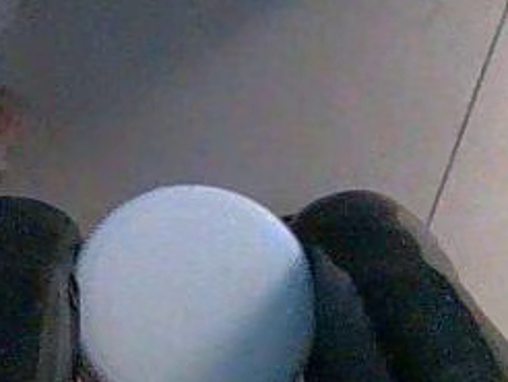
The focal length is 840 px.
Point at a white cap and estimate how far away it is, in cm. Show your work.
Pixel: (193, 277)
Endpoints: (81, 306), (312, 306)
Size in the image = 312 - 81 = 231 px
Actual size ≈ 2.4 cm
Distance = focal length * actual size / size in the image = 840 * 2.4 / 231 = 8.7 cm
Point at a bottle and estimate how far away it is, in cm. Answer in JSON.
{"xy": [170, 360], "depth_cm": 8.5}
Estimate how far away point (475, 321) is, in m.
0.070
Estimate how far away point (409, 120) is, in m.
0.618
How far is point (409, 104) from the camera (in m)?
0.617
